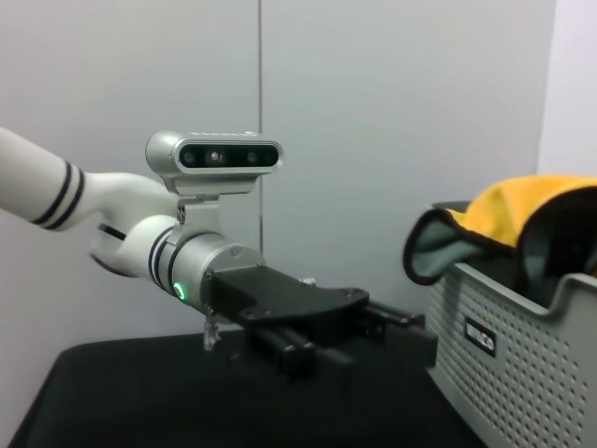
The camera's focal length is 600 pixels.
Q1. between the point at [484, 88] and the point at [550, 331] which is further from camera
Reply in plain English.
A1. The point at [484, 88] is farther.

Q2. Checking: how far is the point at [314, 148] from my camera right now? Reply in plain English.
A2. I'd say 77.5 cm.

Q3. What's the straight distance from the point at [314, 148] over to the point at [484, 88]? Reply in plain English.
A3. The distance is about 24.2 cm.

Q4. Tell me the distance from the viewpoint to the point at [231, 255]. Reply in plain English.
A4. 38.9 cm, roughly.

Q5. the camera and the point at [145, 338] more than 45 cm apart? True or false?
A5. True.

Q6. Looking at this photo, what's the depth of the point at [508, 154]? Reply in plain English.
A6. It's about 83.4 cm away.

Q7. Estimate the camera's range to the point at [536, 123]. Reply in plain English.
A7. Looks like 83.2 cm.

